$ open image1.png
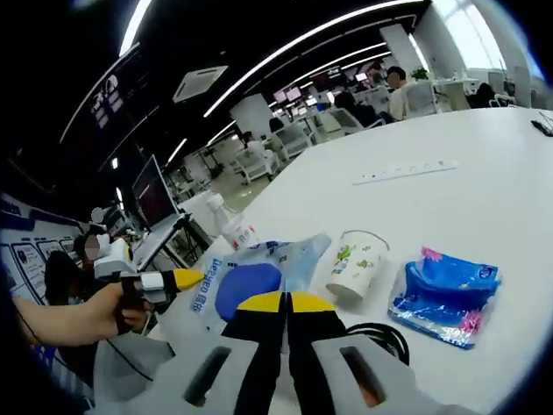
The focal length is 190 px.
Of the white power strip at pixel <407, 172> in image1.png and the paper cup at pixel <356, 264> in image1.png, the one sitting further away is the white power strip.
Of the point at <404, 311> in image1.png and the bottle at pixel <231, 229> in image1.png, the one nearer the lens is the point at <404, 311> in image1.png.
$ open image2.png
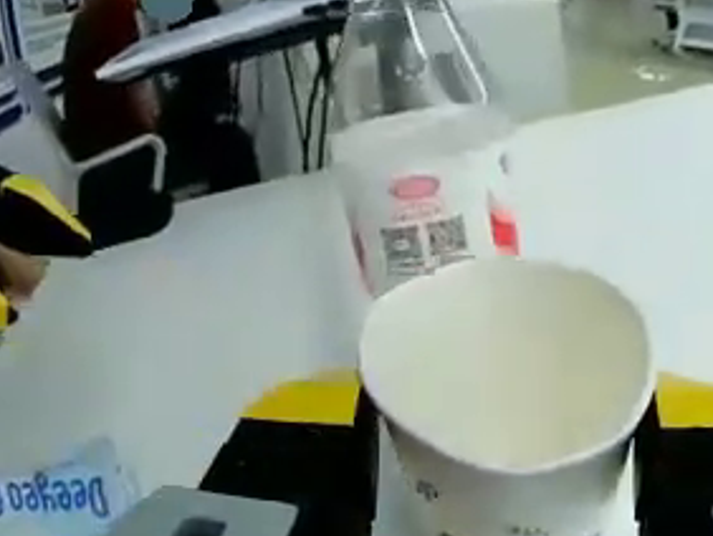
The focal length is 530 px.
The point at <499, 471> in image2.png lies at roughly 7.9cm from the camera.
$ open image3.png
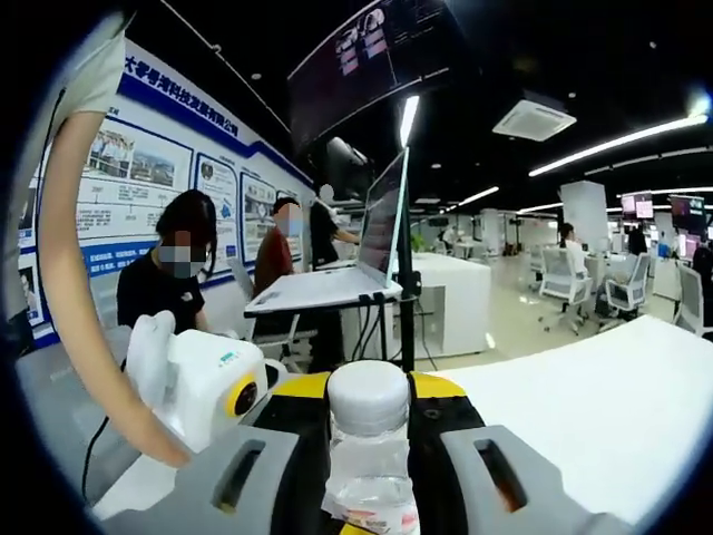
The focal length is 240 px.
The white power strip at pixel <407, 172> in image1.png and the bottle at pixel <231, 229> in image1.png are 43.4cm apart.
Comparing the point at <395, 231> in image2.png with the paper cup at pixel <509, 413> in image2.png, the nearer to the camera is the paper cup at pixel <509, 413> in image2.png.
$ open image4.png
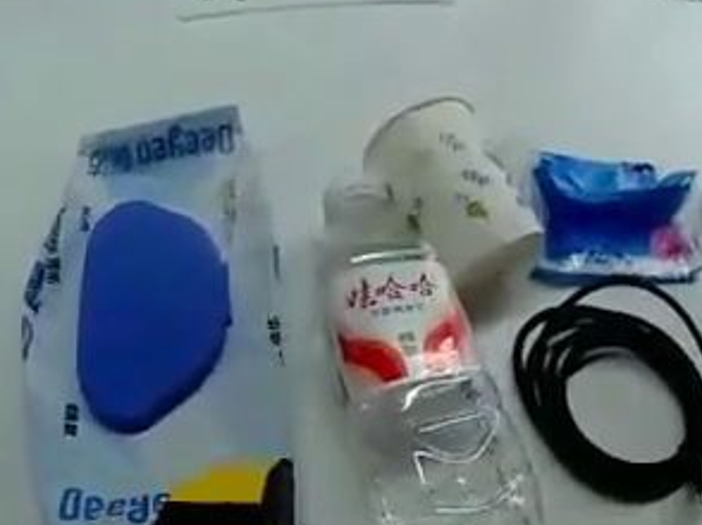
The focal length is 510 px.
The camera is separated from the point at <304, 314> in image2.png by 29.4cm.
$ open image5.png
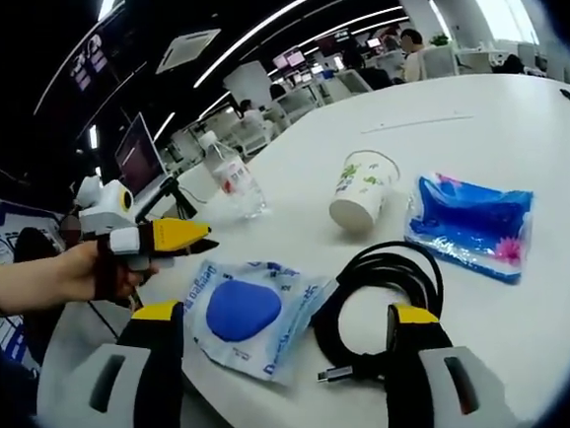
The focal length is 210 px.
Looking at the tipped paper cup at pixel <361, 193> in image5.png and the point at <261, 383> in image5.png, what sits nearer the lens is the point at <261, 383> in image5.png.
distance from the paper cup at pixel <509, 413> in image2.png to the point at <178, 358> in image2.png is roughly 23.2cm
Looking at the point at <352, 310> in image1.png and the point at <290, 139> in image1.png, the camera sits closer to the point at <352, 310> in image1.png.
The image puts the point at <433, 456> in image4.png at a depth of 16.8cm.
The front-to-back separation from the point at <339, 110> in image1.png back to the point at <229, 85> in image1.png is 216.6cm.
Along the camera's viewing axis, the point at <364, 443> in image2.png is 9.4cm out.
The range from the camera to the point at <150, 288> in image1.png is 18.8cm.
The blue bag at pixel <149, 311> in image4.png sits 21.2cm from the camera.
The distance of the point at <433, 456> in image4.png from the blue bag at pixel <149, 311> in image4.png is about 13.4cm.
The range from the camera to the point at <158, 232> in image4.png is 23.7cm.
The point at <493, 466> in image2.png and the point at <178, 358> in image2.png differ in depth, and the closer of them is the point at <493, 466> in image2.png.
